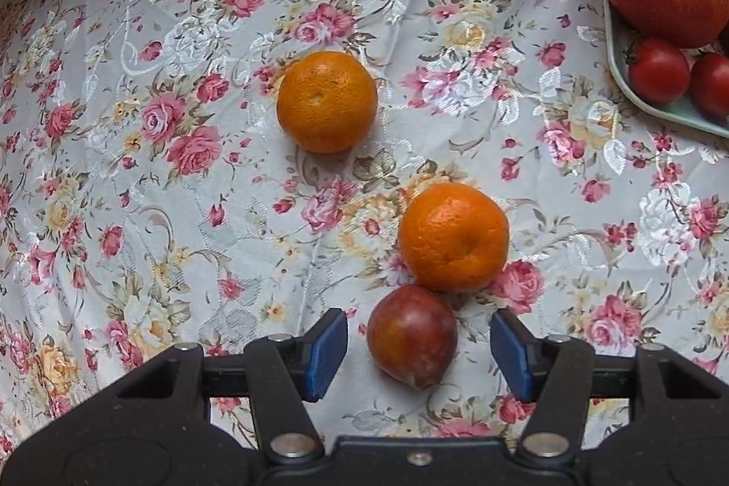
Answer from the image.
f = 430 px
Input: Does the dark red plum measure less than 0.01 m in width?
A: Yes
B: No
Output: B
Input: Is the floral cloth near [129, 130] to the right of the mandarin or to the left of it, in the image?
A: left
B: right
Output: A
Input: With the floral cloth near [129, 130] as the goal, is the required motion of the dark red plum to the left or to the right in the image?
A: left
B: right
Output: A
